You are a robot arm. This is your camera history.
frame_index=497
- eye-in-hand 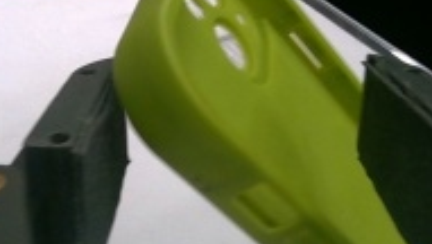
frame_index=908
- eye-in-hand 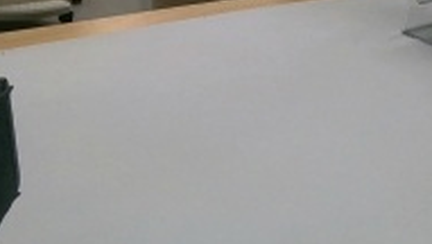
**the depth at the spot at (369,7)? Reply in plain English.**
The depth is 58.3 centimetres.

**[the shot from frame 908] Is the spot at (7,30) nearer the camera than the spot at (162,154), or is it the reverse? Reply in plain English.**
It looks like the spot at (162,154) is nearer.

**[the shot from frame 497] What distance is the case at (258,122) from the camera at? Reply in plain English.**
Roughly 11.3 centimetres from the viewpoint.

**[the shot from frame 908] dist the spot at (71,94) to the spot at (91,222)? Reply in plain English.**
About 13.8 centimetres, straight-line.

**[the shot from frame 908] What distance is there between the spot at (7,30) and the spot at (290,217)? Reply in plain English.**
Best guess: 206.8 centimetres.

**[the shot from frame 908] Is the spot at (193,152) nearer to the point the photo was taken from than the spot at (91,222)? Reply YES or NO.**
NO

